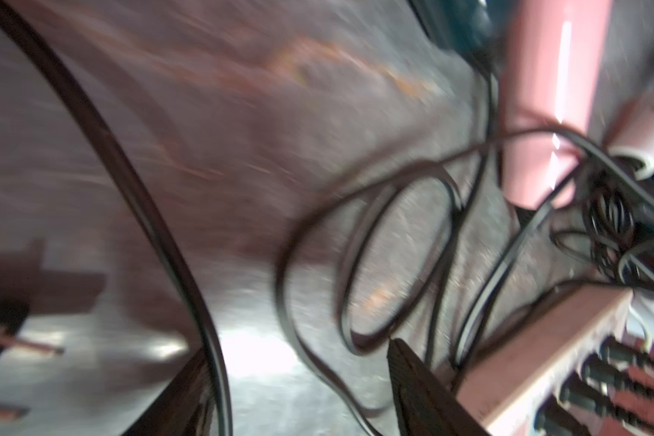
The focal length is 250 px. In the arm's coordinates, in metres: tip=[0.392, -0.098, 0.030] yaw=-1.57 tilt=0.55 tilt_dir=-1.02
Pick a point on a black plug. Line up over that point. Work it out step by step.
Black plug: at (556, 421)
Going straight down, the gripper lands at: (286, 326)
Offset right in the image ≈ 0.205 m
Offset up in the image ≈ -0.116 m
Image right, in the arm's axes = (cos(yaw), sin(yaw)) = (cos(-1.57), sin(-1.57)) = (0.001, -1.000)
Image up, in the arm's axes = (-sin(yaw), cos(yaw)) = (1.000, 0.001)
Move = offset right · image right + offset up · image up = 0.205 · (0.001, -1.000) + (-0.116) · (1.000, 0.001) = (-0.116, -0.205) m
Goal = tip + move = (0.392, -0.098) + (-0.116, -0.205) = (0.276, -0.303) m
Length of the move = √((-0.116)² + (-0.205)²) = 0.236 m
Lined up already (within 0.02 m)? 0.236 ≥ 0.02, so no
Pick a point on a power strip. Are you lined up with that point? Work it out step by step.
Power strip: at (521, 374)
Going straight down, the gripper lands at: (286, 326)
Offset right in the image ≈ 0.174 m
Offset up in the image ≈ -0.077 m
Image right, in the arm's axes = (cos(yaw), sin(yaw)) = (cos(-1.57), sin(-1.57)) = (0.001, -1.000)
Image up, in the arm's axes = (-sin(yaw), cos(yaw)) = (1.000, 0.001)
Move = offset right · image right + offset up · image up = 0.174 · (0.001, -1.000) + (-0.077) · (1.000, 0.001) = (-0.077, -0.174) m
Goal = tip + move = (0.392, -0.098) + (-0.077, -0.174) = (0.315, -0.272) m
Length of the move = √((-0.077)² + (-0.174)²) = 0.190 m
Lined up (within 0.02 m)? 0.190 ≥ 0.02, so no
